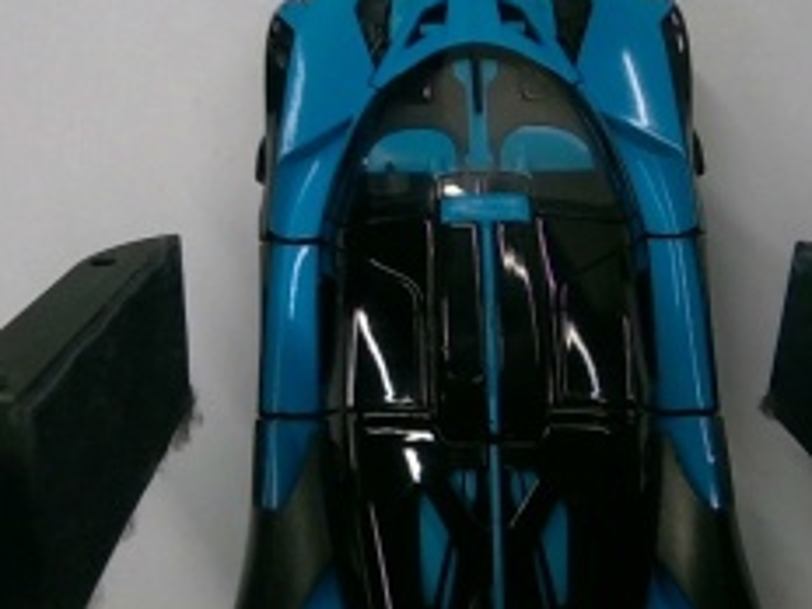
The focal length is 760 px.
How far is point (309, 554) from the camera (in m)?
0.09
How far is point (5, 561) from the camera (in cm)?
6.3
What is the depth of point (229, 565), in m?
0.12
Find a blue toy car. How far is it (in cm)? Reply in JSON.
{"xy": [491, 502], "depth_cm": 9.3}
